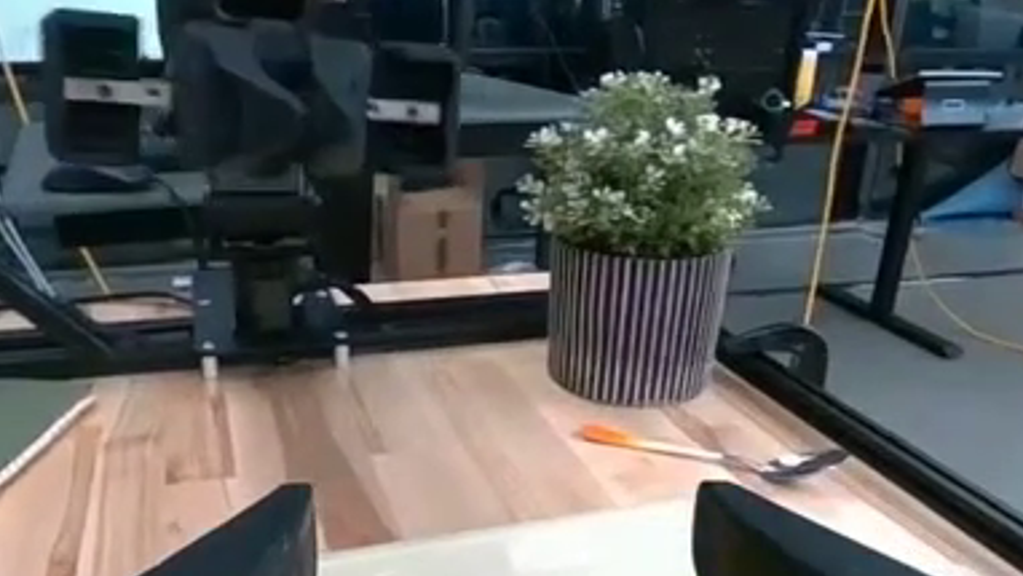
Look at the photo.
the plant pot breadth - 131 mm.
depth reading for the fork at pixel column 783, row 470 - 590 mm.
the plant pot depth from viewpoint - 664 mm.
